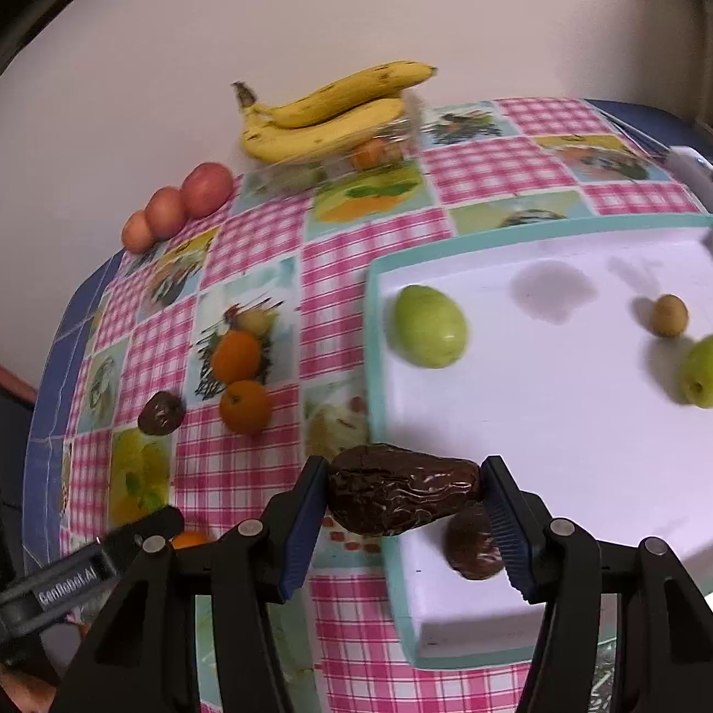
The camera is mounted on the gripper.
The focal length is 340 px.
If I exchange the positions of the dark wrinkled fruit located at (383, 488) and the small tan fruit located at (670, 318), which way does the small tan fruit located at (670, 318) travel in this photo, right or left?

left

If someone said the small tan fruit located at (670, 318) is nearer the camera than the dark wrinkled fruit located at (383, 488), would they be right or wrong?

wrong

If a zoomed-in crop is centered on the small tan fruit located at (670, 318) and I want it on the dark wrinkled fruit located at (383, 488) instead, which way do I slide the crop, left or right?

left

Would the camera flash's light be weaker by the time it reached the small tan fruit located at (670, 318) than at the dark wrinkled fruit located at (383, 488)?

yes

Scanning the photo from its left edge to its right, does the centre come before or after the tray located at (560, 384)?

before

